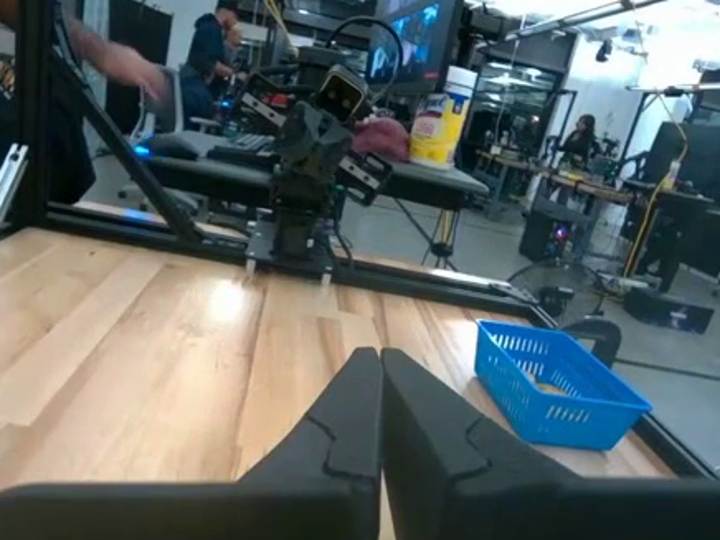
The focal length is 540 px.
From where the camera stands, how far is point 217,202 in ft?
3.74

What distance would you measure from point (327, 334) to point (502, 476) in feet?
1.79

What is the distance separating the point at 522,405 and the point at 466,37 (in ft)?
3.41

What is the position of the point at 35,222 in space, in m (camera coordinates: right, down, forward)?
(-0.445, -0.066, 0.707)

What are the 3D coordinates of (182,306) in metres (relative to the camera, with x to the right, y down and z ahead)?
(-0.197, 0.040, 0.580)

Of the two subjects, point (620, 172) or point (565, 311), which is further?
point (620, 172)

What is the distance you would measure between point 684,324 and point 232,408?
4718mm

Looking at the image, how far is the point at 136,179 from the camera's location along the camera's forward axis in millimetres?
703

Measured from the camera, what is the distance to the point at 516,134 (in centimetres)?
549.3

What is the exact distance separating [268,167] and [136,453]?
88.2 cm

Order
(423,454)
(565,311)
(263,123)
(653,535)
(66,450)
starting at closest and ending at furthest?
(653,535) → (423,454) → (66,450) → (263,123) → (565,311)

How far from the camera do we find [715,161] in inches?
192.93

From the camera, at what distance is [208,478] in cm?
34.1

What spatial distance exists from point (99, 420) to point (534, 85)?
5.68 m

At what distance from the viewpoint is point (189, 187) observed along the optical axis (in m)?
1.07

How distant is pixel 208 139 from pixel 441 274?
30.89 inches

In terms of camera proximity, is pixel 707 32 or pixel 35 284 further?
pixel 707 32

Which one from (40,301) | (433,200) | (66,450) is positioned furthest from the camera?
(433,200)

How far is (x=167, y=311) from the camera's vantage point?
559 millimetres

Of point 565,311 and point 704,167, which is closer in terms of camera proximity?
point 565,311

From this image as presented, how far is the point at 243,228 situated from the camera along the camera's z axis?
92.8 centimetres

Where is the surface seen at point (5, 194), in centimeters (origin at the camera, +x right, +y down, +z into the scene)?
(-44.3, -9.5, 64.2)

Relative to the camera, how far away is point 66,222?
0.71m
